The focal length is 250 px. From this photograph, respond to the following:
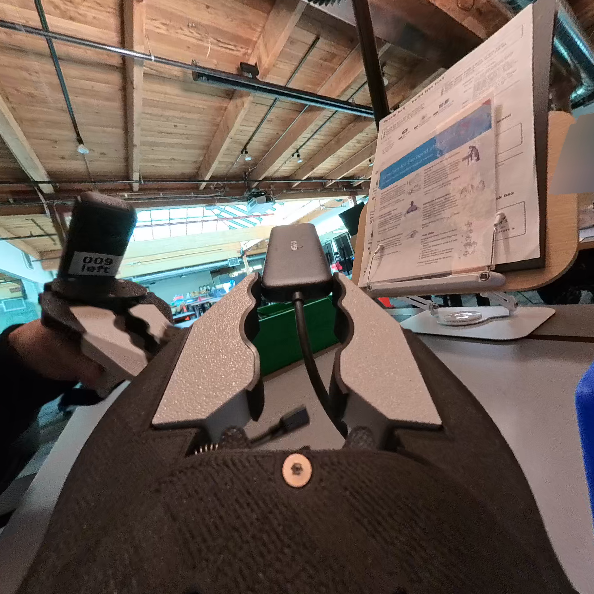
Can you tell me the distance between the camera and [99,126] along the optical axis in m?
3.33

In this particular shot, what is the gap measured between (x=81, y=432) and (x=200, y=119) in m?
4.51

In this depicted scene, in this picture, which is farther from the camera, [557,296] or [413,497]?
[557,296]

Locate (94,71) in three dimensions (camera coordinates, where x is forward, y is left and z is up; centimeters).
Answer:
(261.5, 212.1, 236.5)

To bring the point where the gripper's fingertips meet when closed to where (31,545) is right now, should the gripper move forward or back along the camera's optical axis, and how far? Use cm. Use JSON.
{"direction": "forward", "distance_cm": 5.6}

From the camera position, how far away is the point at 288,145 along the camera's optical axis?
15.082 ft

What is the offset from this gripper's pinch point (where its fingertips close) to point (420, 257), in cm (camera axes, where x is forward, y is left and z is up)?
(26.3, -20.6, 5.1)

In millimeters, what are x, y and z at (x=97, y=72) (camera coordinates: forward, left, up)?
(2634, 2108, 2373)

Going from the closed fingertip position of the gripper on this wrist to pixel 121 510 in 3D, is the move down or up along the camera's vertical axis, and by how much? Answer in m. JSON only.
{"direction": "down", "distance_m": 0.052}

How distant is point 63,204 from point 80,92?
225.1cm

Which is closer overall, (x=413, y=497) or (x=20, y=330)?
(x=413, y=497)

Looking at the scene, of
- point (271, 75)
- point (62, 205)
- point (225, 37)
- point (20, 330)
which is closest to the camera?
point (20, 330)

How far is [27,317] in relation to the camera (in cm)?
475.6

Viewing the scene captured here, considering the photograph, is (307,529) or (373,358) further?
(373,358)

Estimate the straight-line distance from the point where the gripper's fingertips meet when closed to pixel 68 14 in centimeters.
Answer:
360.1

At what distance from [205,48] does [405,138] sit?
3.34 m

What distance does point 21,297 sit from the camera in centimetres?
483.1

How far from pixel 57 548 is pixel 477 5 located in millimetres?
4024

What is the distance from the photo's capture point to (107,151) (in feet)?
12.64

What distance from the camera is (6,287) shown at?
183.39 inches

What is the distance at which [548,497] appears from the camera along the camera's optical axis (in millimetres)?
149

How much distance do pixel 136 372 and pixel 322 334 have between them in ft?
1.26

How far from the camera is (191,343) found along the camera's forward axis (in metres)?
0.08

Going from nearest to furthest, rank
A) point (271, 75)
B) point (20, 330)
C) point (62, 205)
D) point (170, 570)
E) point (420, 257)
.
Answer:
point (170, 570) < point (20, 330) < point (420, 257) < point (271, 75) < point (62, 205)

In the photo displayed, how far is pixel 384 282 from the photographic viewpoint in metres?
0.46

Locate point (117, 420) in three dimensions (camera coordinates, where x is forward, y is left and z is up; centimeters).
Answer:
(6.2, 4.5, -3.1)

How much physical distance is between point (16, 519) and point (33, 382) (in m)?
0.13
